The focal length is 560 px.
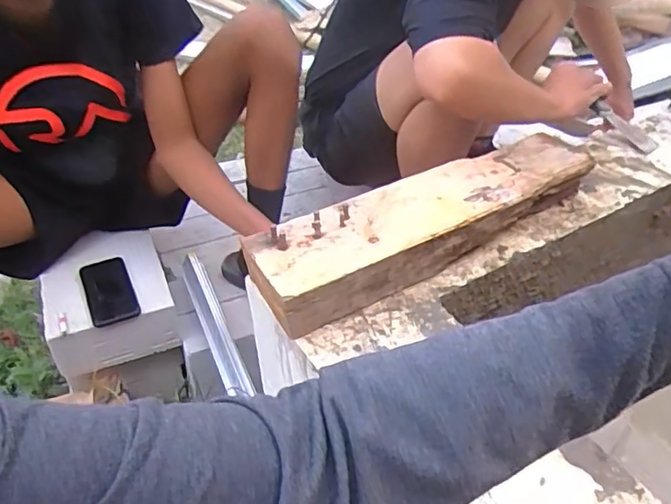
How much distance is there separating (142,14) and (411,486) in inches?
38.71

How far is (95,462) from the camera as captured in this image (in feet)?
0.77

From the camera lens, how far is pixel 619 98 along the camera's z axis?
147.7cm

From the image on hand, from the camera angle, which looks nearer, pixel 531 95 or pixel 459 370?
pixel 459 370

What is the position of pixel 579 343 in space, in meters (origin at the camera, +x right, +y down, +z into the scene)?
(0.123, 0.046, 0.281)

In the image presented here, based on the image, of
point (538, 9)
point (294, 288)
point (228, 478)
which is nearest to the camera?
point (228, 478)

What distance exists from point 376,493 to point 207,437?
9.3 centimetres

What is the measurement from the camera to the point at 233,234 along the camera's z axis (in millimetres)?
1342

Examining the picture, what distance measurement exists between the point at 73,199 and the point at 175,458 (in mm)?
893

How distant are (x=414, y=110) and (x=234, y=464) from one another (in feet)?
2.60

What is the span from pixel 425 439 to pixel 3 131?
928mm

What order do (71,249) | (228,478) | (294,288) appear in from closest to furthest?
(228,478), (294,288), (71,249)

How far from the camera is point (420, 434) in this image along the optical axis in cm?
28.8

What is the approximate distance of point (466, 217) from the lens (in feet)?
2.19

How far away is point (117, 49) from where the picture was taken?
40.11 inches

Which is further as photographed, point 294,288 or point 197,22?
point 197,22

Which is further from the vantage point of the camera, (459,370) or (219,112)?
(219,112)

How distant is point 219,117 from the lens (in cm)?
106.1

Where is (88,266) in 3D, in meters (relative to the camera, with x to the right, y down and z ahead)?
(-0.465, 0.027, 1.050)

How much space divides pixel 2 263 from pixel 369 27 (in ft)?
2.64

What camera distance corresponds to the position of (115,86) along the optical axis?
919 mm

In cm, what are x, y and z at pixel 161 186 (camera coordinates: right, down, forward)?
(-32.5, -12.2, 103.8)

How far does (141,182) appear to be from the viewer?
1033 millimetres
